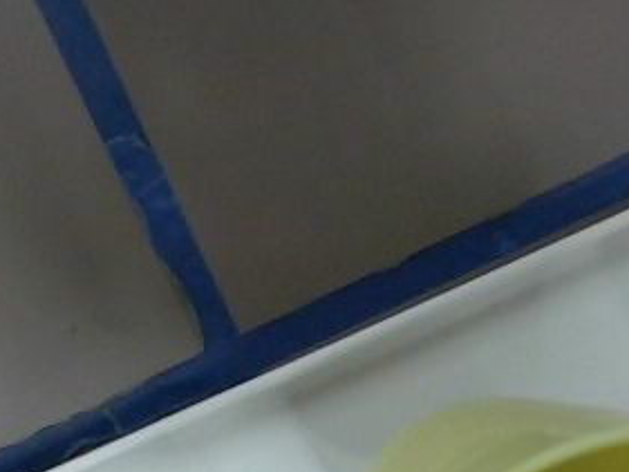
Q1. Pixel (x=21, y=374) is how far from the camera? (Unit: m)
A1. 0.24 m.

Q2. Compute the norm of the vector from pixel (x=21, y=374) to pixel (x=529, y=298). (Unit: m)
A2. 0.12 m.

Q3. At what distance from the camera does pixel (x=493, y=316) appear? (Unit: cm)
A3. 25 cm.

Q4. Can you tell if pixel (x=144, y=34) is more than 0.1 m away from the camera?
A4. Yes.

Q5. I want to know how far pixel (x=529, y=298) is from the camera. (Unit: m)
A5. 0.25 m.

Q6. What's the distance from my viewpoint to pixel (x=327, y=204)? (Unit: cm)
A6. 25 cm.

